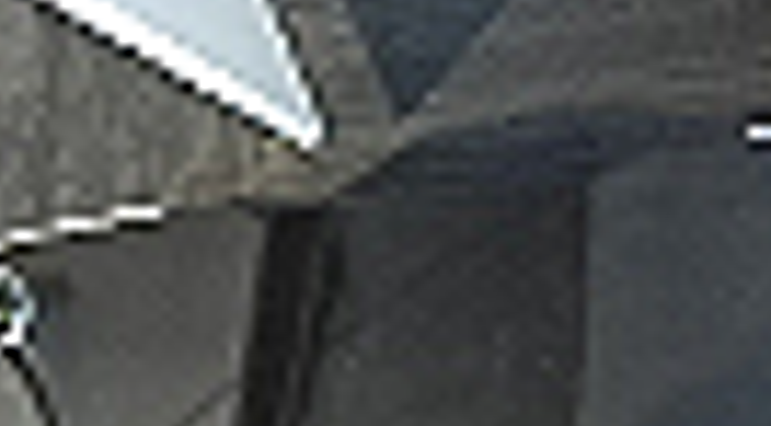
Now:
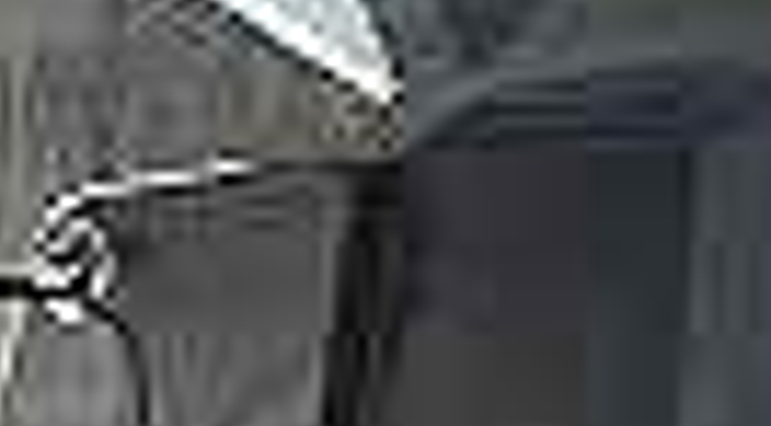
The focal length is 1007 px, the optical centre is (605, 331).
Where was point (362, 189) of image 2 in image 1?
[274, 232]
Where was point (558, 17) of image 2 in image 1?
[486, 62]
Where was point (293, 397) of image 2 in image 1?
out of view
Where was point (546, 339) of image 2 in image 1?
[453, 370]
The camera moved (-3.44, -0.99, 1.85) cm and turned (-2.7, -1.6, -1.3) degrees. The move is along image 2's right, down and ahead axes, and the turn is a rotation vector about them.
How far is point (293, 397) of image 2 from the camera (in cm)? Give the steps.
In image 1: out of view, so can't triangulate
Depth ≈ 51.1 cm
